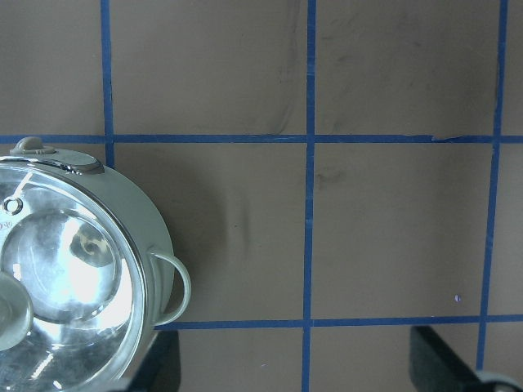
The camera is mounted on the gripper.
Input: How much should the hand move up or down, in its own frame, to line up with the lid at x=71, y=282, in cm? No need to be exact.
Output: 6cm down
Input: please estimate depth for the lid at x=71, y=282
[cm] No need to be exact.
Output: roughly 42cm
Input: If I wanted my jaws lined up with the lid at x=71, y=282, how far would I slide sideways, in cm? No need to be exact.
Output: 23cm to the left
